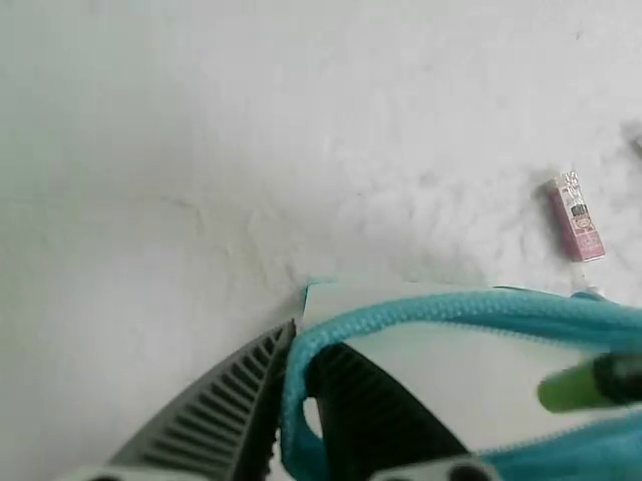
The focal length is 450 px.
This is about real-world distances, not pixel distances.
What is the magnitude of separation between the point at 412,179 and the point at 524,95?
0.097m

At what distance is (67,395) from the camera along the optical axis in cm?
28.4

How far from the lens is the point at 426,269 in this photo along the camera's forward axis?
297 millimetres

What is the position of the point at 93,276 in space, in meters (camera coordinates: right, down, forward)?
(-0.146, 0.022, 0.292)

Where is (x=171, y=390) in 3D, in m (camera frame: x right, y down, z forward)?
(-0.093, 0.093, 0.284)

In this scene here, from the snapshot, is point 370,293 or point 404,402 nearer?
point 404,402

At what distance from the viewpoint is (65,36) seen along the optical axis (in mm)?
314

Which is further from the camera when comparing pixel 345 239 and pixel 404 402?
pixel 345 239

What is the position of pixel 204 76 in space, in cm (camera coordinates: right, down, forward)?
(-7.9, -11.2, 30.9)

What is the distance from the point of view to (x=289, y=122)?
1.001 ft

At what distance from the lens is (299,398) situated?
0.112 metres

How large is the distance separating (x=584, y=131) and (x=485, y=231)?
98 millimetres

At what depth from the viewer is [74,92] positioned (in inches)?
12.15

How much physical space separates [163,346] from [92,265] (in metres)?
0.070

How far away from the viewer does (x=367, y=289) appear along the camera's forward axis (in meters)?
0.292

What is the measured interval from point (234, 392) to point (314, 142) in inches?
8.88

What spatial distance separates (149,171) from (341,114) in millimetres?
133

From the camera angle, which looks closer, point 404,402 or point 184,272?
point 404,402

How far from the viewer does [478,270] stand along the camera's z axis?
298 millimetres

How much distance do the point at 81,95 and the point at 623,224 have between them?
14.67 inches

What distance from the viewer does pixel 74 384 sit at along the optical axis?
28.4 cm
